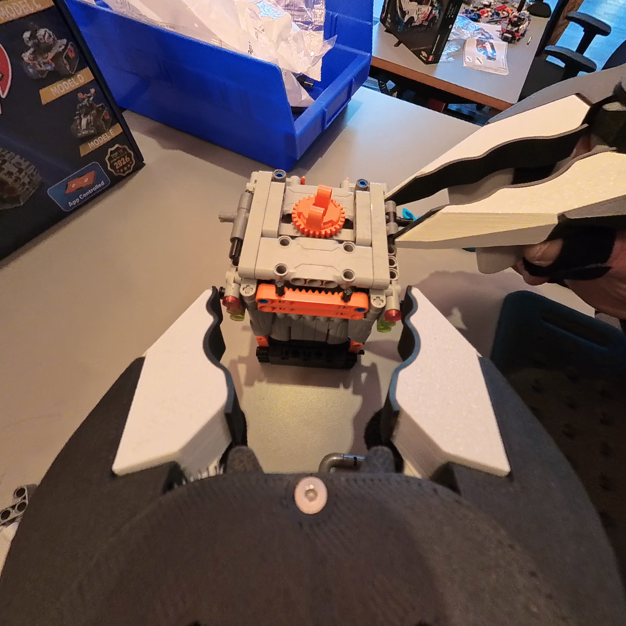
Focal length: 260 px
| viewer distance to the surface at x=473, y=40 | 126 centimetres |
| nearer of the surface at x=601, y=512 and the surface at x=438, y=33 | the surface at x=601, y=512 |
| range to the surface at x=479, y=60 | 119 centimetres |
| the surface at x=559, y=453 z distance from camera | 6 centimetres |
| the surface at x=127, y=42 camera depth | 25 centimetres |
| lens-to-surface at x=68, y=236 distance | 25 centimetres |
